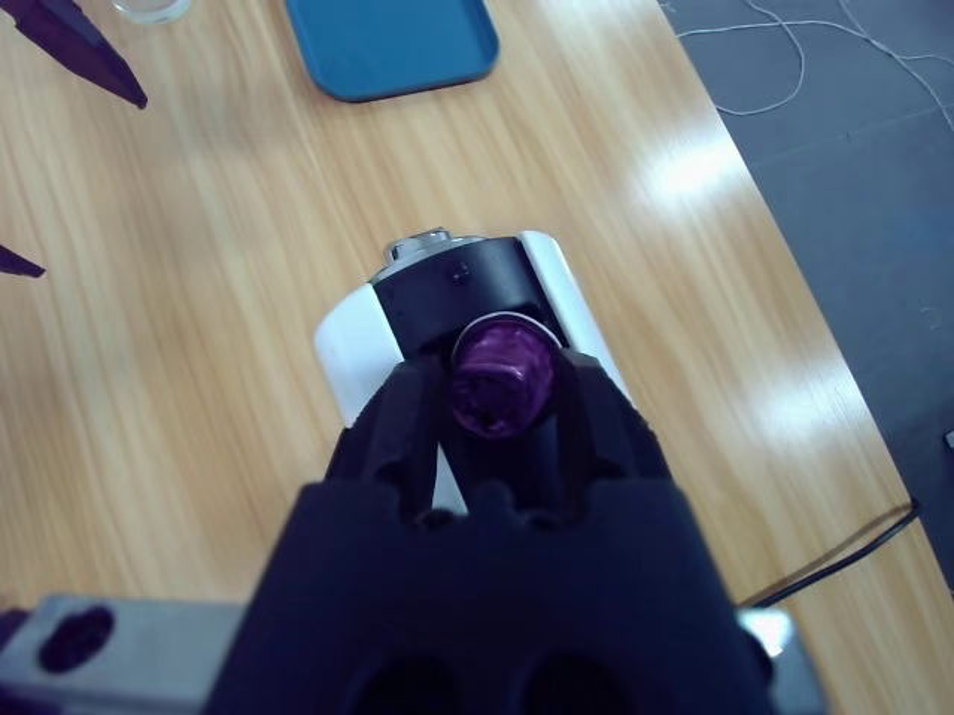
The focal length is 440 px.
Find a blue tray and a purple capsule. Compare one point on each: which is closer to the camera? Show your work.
Blue tray: pixel (365, 48), depth ≈ 37.6 cm
Purple capsule: pixel (501, 380), depth ≈ 11.0 cm
Depths: 11.0 < 37.6
Answer: purple capsule
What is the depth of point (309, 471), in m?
0.319
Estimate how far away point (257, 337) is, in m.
0.328
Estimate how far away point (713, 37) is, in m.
1.382
